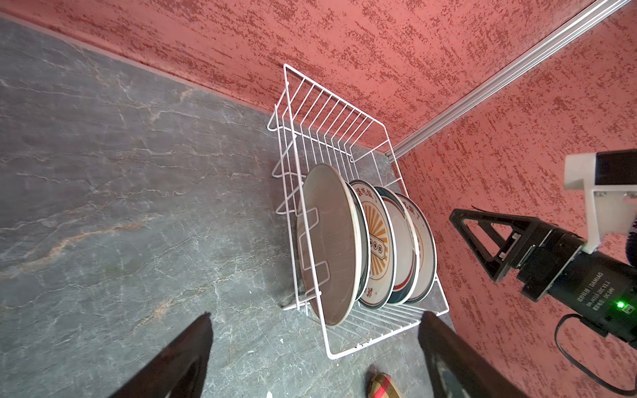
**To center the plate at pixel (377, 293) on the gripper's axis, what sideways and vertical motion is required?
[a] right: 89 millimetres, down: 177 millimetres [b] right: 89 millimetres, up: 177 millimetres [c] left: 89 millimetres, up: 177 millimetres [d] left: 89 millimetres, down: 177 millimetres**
a

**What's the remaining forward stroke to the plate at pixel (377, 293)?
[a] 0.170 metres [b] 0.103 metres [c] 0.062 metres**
a

